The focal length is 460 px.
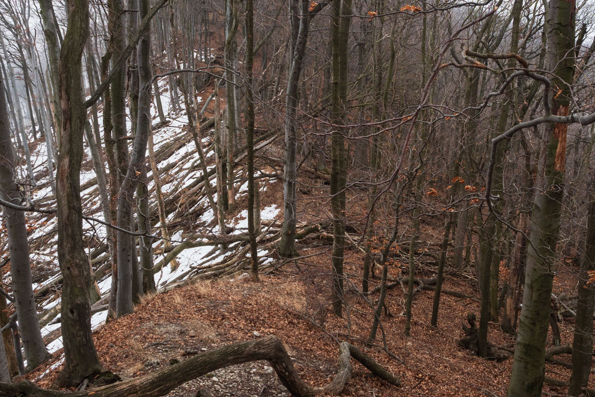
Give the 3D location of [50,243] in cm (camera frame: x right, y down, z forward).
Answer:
(-897, 169, 1785)

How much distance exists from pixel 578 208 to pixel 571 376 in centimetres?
313

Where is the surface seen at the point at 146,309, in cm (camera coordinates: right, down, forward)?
(-265, 199, 840)

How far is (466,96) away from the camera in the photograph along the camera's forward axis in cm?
1147

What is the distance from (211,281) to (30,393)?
7.69 metres

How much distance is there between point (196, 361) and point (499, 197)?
303 centimetres

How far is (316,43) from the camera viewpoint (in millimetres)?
21534

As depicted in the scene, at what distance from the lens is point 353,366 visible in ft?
22.3

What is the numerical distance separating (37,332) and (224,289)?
3.49 meters

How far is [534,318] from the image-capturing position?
19.0ft

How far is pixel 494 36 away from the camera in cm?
1246

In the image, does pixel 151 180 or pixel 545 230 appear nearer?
pixel 545 230

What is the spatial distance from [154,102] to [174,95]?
2.01 metres

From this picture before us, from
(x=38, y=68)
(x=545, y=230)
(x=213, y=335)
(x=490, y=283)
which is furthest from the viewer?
(x=38, y=68)

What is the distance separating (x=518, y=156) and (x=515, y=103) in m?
2.73

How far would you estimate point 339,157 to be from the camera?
8299 millimetres

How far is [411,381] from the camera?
22.8 ft

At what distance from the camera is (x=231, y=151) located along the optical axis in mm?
15383

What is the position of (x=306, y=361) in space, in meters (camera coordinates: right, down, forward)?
(0.13, 2.33, 6.47)

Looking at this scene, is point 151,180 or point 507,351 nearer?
point 507,351

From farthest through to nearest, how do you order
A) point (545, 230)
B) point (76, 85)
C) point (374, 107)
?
point (374, 107) > point (545, 230) > point (76, 85)

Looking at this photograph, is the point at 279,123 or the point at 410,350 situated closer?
the point at 410,350

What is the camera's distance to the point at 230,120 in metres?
15.7
